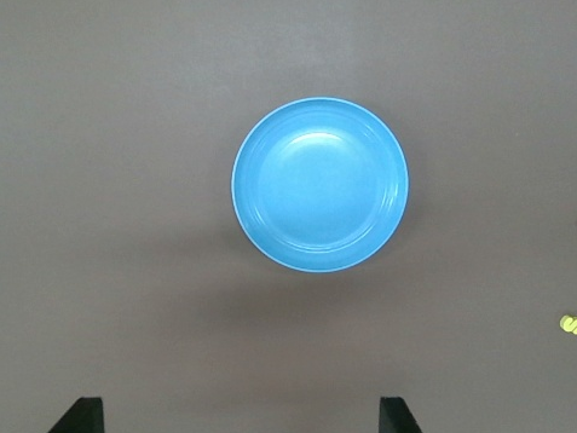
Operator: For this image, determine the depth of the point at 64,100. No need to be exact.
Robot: 528 mm
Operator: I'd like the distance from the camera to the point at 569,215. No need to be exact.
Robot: 564 mm
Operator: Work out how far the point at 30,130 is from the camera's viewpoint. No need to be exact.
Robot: 533 mm
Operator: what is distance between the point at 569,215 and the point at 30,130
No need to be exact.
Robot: 640 mm
